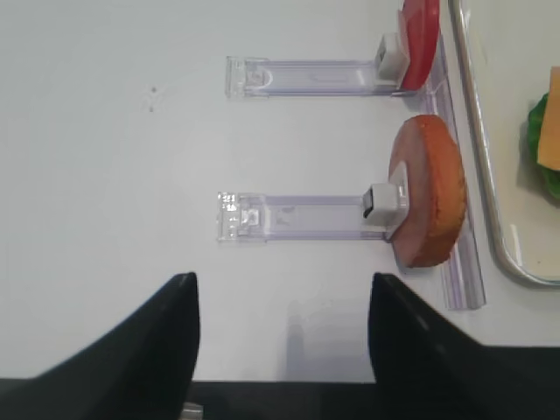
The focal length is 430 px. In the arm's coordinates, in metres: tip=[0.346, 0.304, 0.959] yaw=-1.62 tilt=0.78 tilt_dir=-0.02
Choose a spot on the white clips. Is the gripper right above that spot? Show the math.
White clips: at (384, 200)
Where the gripper would land: (289, 341)
Offset right in the picture ≈ 0.062 m
Offset up in the picture ≈ 0.081 m
Picture right, in the arm's axes = (cos(yaw), sin(yaw)) = (cos(-1.62), sin(-1.62)) = (-0.049, -0.999)
Picture up, in the arm's axes = (-sin(yaw), cos(yaw)) = (0.999, -0.049)
Move = offset right * picture right + offset up * picture up = 0.062 * (-0.049, -0.999) + 0.081 * (0.999, -0.049) = (0.078, -0.066) m
Target = tip + move = (0.346, 0.304) + (0.078, -0.066) = (0.424, 0.238) m
Distance to move = sqrt(0.078^2 + (-0.066)^2) = 0.102 m
Lined up (within 0.02 m)? 0.102 >= 0.02, so no
